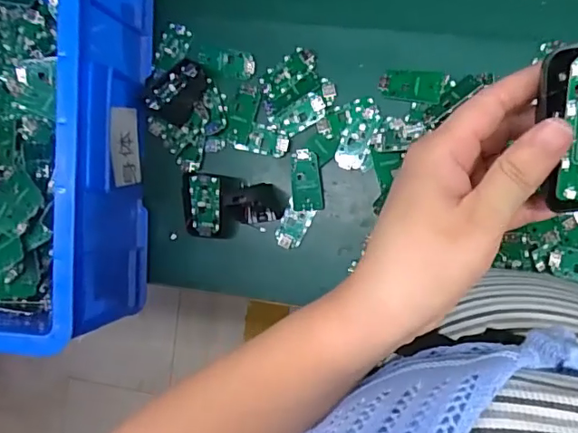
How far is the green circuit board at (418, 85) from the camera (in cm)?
51.4
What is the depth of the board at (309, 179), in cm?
53.8
